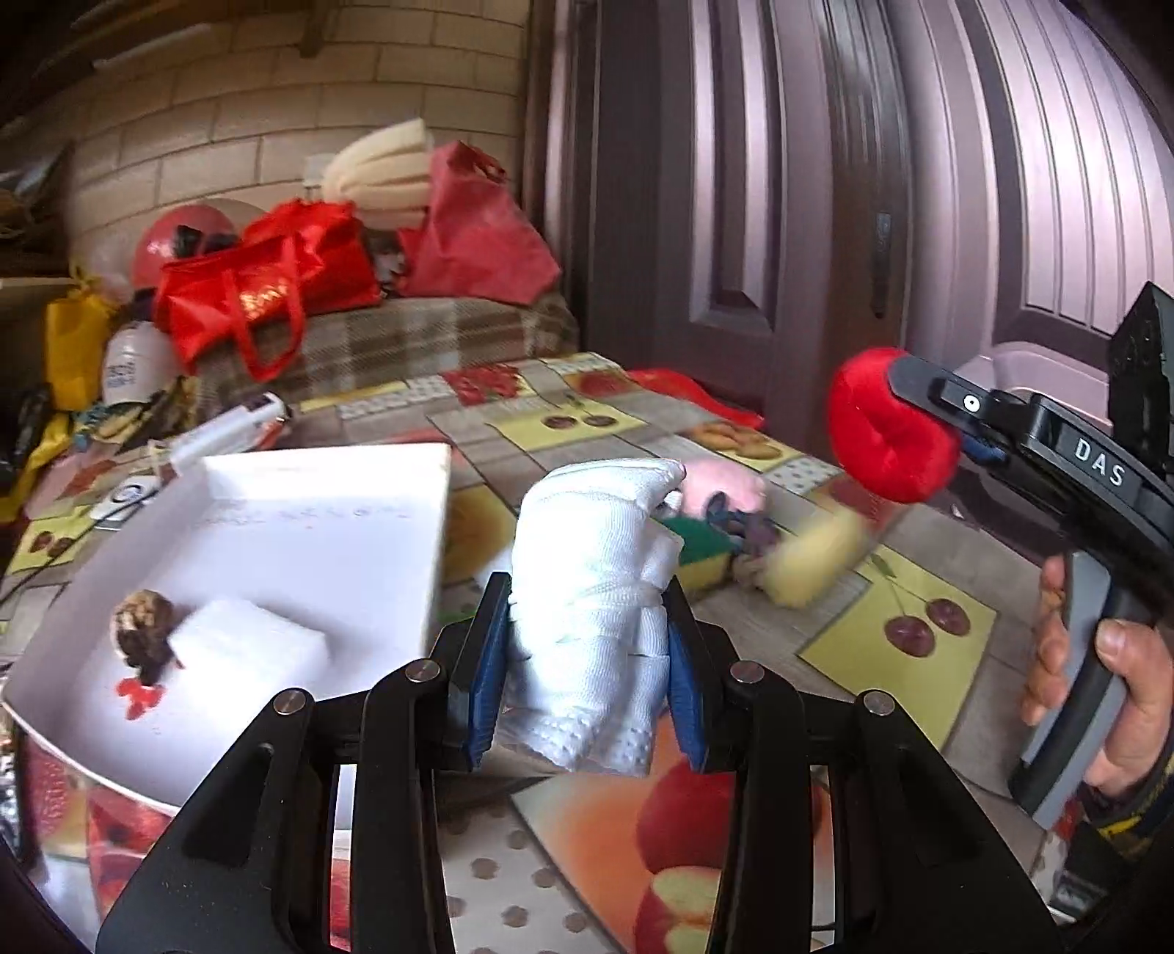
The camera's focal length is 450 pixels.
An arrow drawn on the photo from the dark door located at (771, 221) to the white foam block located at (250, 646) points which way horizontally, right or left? left
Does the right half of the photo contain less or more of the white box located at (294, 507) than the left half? less
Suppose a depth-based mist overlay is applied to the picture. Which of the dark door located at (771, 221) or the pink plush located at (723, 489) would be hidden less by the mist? the pink plush
